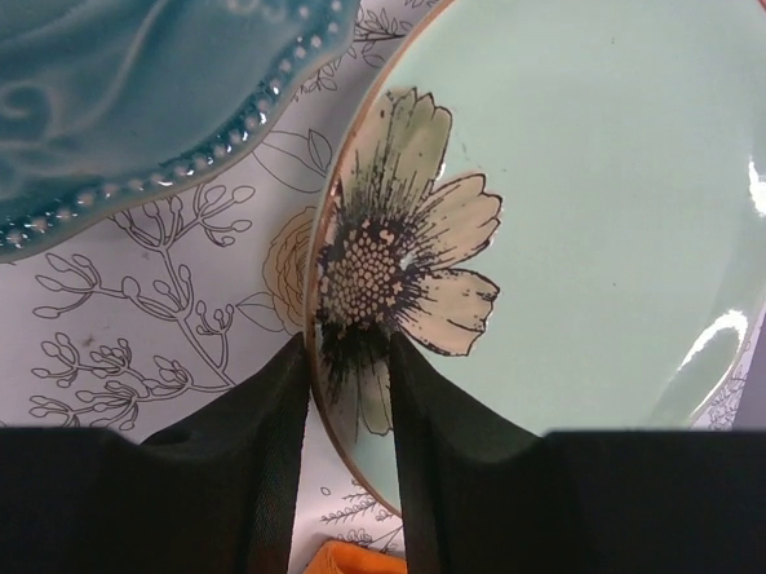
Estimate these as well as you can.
How far do I need to slide sideways to line up with the plate at pixel (543, 210), in mm? No need to be exact.
64 millimetres to the right
Please report the distance between the lens and the plate at pixel (543, 210). (in mm) No need to be exact.
~166 millimetres
